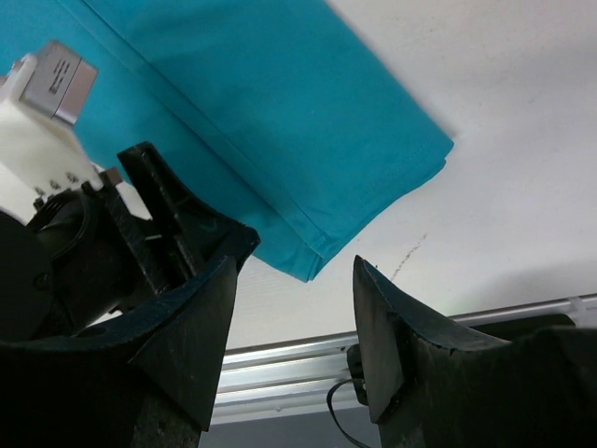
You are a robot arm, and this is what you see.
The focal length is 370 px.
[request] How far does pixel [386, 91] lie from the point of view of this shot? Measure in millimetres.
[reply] 260 millimetres
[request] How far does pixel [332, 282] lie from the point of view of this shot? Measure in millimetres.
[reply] 325 millimetres
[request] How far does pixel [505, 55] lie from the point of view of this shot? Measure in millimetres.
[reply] 247 millimetres
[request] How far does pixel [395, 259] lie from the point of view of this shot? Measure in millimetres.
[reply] 311 millimetres
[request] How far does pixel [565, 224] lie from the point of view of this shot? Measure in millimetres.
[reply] 288 millimetres
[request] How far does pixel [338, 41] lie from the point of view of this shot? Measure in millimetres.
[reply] 251 millimetres
